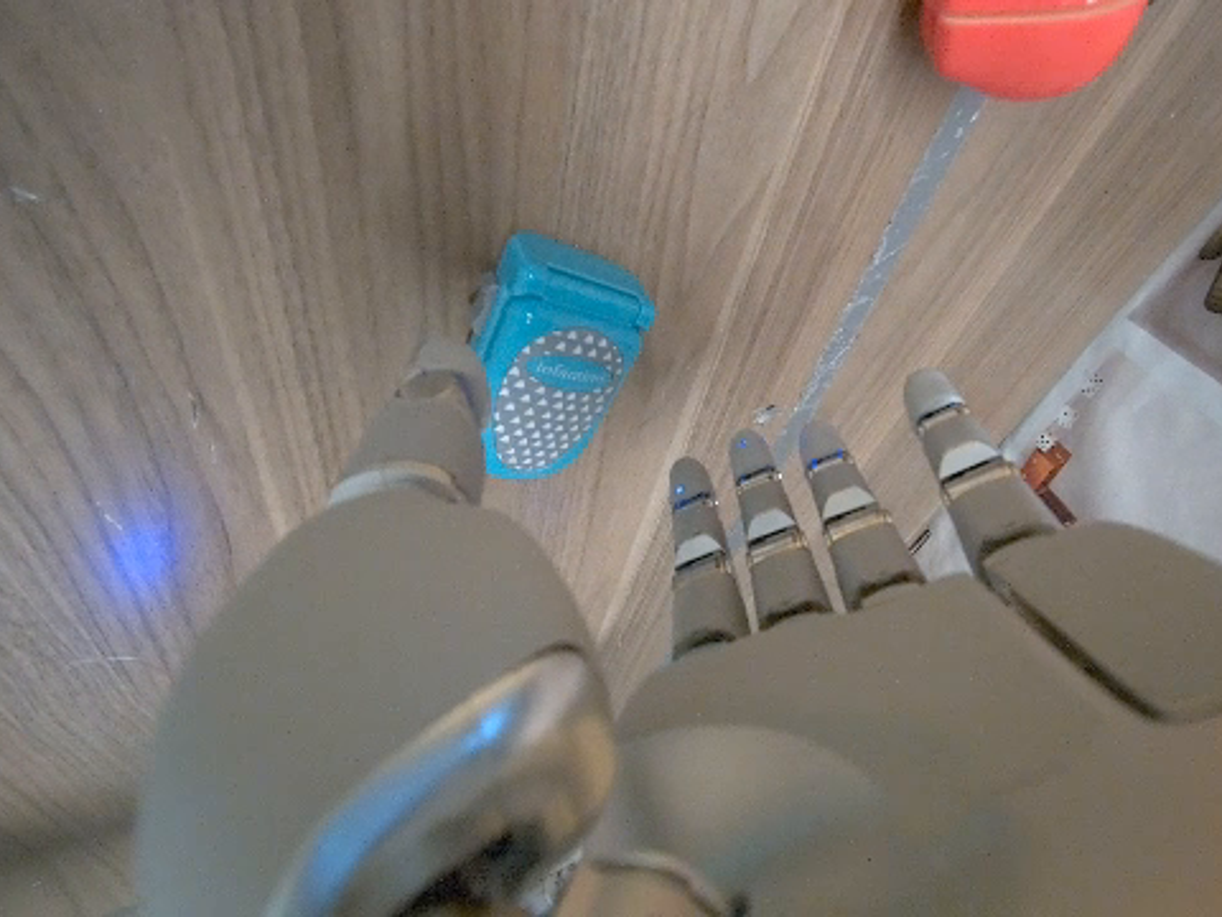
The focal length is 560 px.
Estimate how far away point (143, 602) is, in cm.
21.6
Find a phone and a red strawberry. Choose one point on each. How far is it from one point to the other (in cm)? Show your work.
Phone: pixel (553, 390), depth ≈ 18.8 cm
Red strawberry: pixel (1029, 39), depth ≈ 15.8 cm
Difference in the image plane ≈ 16.5 cm
Depth difference = 18.8 − 15.8 = 3.0 cm
Straight-line distance = √(difference in the image plane² + depth difference²) = √(16.5² + 3.0²) = 16.8 cm
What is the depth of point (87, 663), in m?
0.23
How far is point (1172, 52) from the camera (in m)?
0.24
